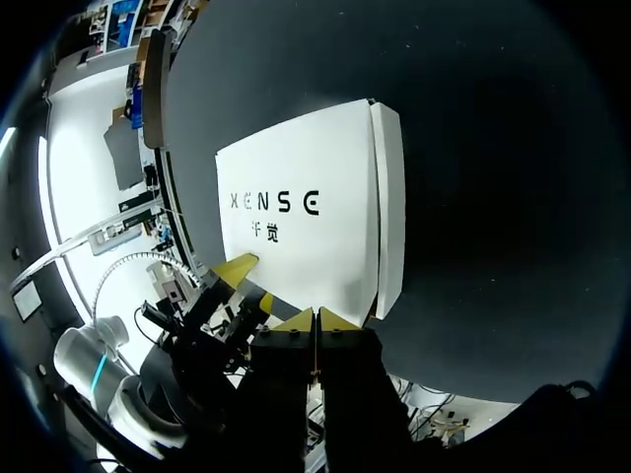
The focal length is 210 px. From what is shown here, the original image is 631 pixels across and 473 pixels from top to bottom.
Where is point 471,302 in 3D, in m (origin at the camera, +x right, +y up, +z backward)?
(0.117, -0.049, -0.120)

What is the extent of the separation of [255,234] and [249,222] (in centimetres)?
1.3

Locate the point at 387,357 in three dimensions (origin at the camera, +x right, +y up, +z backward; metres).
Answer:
(0.080, -0.137, -0.200)

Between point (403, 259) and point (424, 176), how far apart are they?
2.51 inches

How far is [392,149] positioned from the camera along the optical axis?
105 mm

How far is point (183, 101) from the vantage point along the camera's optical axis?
0.343 meters

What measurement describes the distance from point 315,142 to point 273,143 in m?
0.040

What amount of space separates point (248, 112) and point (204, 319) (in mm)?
229

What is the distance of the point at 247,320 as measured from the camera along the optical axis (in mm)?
191

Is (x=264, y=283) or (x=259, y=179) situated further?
(x=264, y=283)

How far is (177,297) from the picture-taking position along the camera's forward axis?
249.4cm

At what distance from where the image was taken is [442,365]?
0.502 ft

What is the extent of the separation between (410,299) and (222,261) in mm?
407

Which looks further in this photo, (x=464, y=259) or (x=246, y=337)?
(x=246, y=337)

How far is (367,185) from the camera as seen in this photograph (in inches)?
4.05

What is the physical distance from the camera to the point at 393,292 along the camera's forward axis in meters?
0.141

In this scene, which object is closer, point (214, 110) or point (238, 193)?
point (238, 193)

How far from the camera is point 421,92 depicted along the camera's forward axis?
0.315ft

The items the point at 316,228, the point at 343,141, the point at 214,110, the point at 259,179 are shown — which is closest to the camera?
the point at 343,141

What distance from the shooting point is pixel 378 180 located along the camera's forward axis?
10.4cm

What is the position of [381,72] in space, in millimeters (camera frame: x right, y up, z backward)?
(44, 114, -106)

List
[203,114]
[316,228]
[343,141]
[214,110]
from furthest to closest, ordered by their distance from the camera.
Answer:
1. [203,114]
2. [214,110]
3. [316,228]
4. [343,141]

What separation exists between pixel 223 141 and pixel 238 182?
0.460 feet
